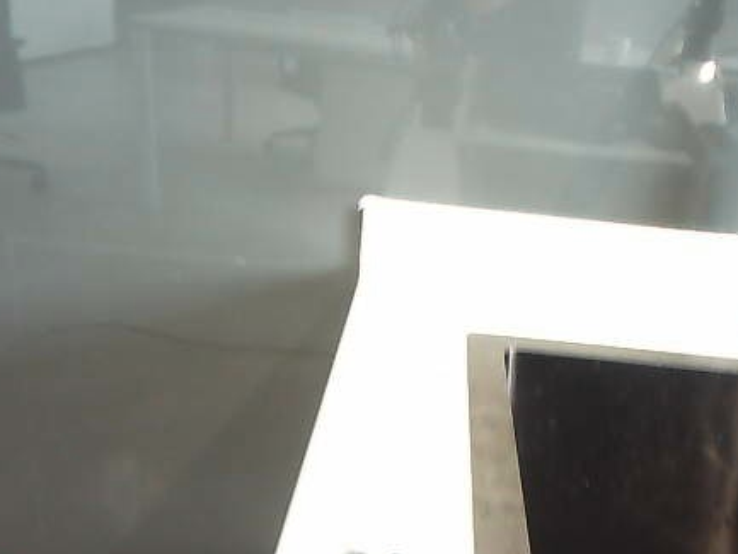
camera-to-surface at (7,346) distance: 69 centimetres
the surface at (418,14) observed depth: 57 centimetres
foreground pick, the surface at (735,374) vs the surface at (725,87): the surface at (735,374)
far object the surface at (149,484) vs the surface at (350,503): the surface at (149,484)
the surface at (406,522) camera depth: 34 centimetres
